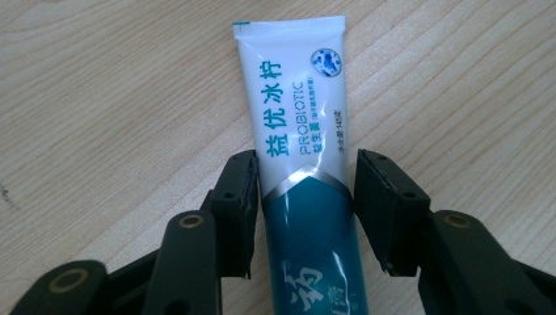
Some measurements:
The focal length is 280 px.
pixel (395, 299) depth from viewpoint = 11.1 cm
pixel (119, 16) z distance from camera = 12.9 cm
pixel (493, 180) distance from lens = 11.4 cm
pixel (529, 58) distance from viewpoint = 11.9 cm
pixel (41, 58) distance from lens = 12.8 cm
